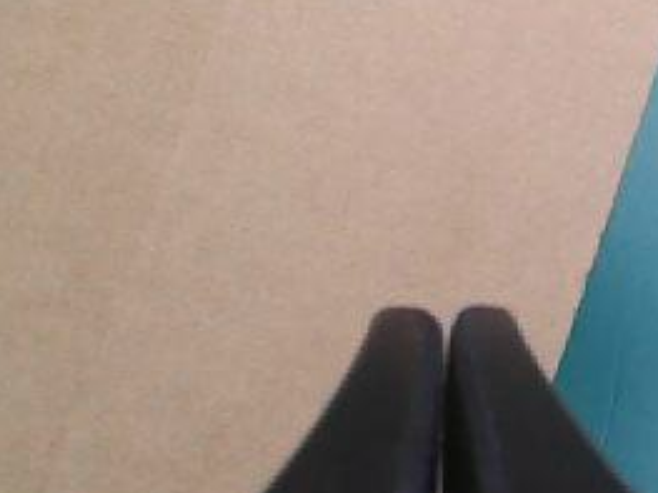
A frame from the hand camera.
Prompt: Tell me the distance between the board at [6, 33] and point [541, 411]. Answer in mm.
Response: approx 233 mm

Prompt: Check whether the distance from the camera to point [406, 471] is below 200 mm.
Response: Yes

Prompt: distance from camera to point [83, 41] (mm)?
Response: Its depth is about 298 mm.

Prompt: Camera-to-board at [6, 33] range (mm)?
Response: About 301 mm from the camera.

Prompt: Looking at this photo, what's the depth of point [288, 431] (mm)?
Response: That's 290 mm.

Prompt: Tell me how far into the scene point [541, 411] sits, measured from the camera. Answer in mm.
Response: It's about 99 mm away.

